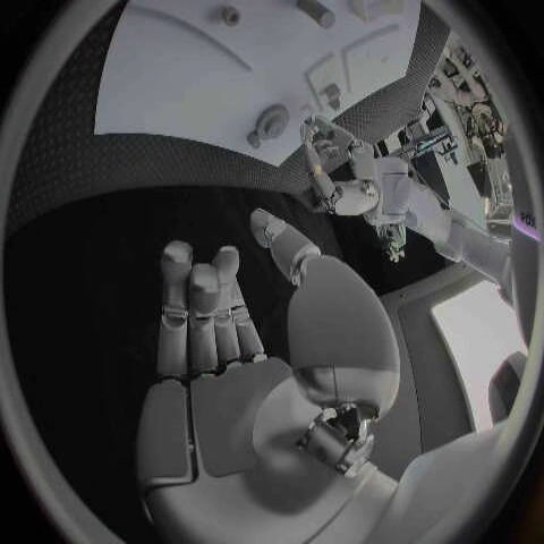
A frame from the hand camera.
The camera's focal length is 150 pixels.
distance from pixel (169,147) to pixel (212,136), in centimeters? Digits only.
6.7
More than 7.1 centimetres between the camera and pixel (144,162)? (Y/N)
Y.
Give an estimate of the distance between pixel (156,167) and pixel (144,162). (in centimeters) Digits only.
2.5
distance from camera to pixel (212,134), in centimeters? Digits only.
18.8
